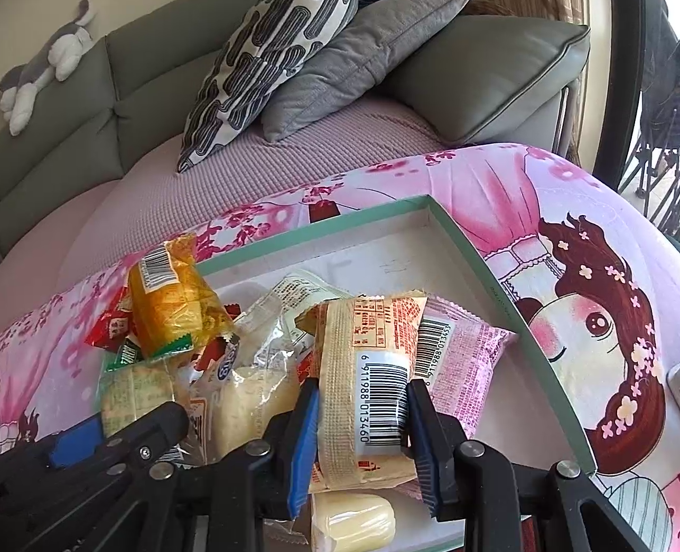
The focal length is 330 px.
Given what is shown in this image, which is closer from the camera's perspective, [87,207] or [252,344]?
[252,344]

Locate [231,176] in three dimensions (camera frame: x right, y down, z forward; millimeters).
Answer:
(-150, -138, 416)

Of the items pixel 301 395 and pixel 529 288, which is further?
pixel 529 288

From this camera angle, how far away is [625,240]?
205mm

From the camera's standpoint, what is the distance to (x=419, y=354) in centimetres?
14.6

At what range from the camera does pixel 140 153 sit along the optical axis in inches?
30.92

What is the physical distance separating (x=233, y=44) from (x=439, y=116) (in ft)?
1.04

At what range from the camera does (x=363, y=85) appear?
443 mm

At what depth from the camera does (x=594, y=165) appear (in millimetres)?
663

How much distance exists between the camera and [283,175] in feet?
1.29

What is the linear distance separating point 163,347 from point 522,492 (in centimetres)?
18.3

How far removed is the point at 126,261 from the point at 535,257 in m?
0.44

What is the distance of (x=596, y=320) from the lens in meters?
0.17

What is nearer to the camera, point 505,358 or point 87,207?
point 505,358

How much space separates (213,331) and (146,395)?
0.06 metres

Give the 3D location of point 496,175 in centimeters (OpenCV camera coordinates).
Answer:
(16.2, -10.9, 30.2)

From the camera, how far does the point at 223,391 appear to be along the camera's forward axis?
12.3 cm

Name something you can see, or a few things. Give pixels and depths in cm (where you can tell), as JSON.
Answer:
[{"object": "plain grey cushion", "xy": [355, 56], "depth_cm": 40.1}, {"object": "patterned cushion", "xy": [270, 46], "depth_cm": 35.1}, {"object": "shallow green-rimmed tray", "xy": [510, 313], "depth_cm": 16.8}, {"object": "orange-printed barcode packet", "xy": [371, 384], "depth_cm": 10.8}, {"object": "grey sofa", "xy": [64, 104]}, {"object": "pink packet", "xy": [460, 368], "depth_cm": 13.8}]
